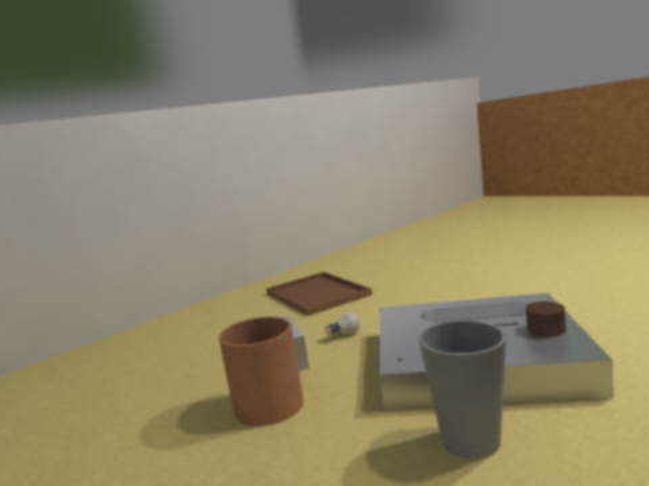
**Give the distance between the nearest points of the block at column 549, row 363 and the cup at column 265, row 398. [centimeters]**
8.6 cm

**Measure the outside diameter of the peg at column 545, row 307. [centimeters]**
3.8 cm

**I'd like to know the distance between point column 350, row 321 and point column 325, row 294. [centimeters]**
19.2 cm

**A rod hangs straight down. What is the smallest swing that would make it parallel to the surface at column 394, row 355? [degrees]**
90°

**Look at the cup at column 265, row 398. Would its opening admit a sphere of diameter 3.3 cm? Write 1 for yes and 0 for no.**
1

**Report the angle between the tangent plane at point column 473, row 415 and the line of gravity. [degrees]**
6°

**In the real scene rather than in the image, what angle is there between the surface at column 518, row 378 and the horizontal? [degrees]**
90°

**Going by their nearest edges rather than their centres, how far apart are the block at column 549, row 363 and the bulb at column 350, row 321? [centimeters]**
3.1 cm

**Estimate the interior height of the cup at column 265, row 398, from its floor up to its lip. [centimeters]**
8.7 cm

